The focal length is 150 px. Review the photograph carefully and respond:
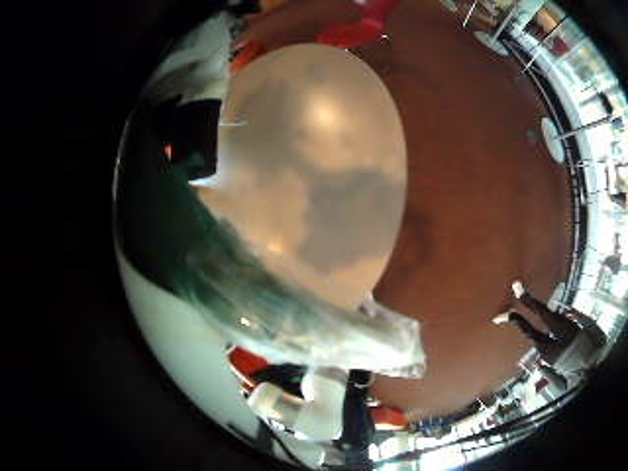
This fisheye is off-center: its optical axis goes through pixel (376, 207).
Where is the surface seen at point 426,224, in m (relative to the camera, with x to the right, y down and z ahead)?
(0.376, 0.131, 1.075)

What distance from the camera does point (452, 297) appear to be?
1056 mm

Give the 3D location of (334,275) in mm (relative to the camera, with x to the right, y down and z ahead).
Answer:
(-81, 131, 259)

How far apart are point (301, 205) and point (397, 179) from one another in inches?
7.32

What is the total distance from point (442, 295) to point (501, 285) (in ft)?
2.128

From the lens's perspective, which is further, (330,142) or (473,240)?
(473,240)

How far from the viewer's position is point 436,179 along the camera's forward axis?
1.074 m

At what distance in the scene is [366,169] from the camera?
25.6cm

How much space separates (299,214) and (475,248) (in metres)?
1.292

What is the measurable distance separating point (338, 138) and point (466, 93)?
1574 millimetres

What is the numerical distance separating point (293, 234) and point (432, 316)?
1.380 m

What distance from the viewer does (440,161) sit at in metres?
1.072

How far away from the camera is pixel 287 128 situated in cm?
25.9

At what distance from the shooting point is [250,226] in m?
0.261

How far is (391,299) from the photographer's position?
1075mm

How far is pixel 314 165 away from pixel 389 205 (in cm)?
15.7

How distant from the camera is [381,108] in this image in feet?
0.829

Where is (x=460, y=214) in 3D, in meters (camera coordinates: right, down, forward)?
(0.654, 0.059, 1.063)

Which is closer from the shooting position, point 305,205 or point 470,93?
point 305,205

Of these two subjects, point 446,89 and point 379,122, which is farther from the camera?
point 446,89

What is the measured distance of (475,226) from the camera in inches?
41.57
